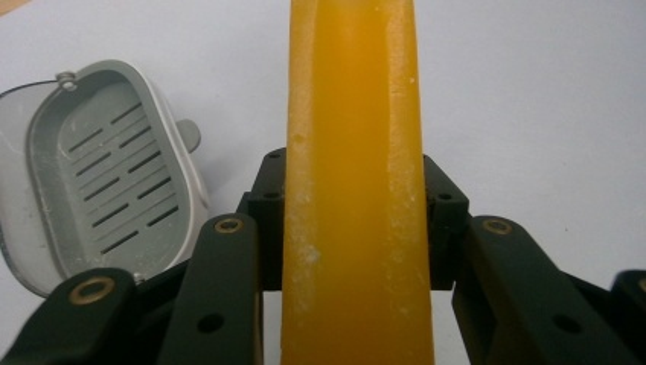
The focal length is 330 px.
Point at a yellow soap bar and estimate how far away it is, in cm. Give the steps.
Pixel: (355, 269)
Edges: (287, 182), (422, 182)
Size in the image = 422 - 287 = 135 px
Actual size ~ 3.1 cm
Distance from the camera = focal length * actual size / size in the image = 330 * 3.1 / 135 = 7.6 cm
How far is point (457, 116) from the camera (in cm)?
22.7
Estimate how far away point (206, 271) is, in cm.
6.2
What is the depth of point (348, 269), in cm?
7.1
